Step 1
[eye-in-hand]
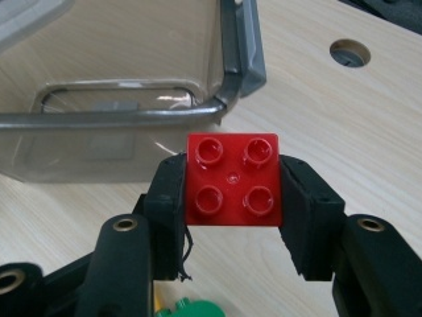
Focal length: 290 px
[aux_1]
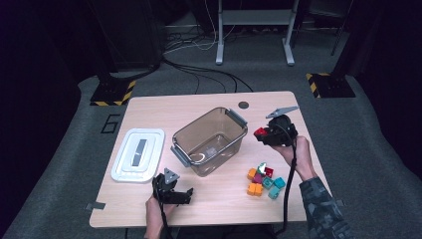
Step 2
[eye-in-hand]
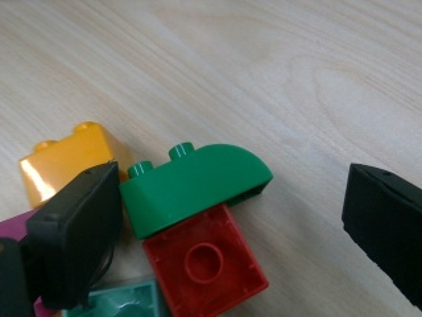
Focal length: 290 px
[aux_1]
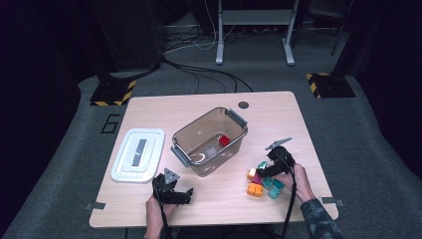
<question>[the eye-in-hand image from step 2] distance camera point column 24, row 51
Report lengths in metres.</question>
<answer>0.15 m</answer>
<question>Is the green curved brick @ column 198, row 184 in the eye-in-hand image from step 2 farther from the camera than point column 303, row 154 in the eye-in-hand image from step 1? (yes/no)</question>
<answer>No</answer>
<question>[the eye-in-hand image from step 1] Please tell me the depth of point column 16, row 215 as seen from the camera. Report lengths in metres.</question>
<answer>0.26 m</answer>
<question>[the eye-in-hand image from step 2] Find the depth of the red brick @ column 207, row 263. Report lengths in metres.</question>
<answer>0.10 m</answer>
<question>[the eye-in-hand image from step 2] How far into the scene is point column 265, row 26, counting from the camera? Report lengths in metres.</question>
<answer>0.14 m</answer>
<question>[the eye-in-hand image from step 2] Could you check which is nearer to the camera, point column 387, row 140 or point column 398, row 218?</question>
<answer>Point column 398, row 218</answer>
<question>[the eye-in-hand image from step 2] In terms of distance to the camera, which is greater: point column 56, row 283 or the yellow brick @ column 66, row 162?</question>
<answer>The yellow brick @ column 66, row 162</answer>
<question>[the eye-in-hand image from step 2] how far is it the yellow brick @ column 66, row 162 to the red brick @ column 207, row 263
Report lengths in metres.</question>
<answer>0.06 m</answer>
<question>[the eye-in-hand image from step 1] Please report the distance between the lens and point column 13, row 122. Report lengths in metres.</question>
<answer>0.15 m</answer>
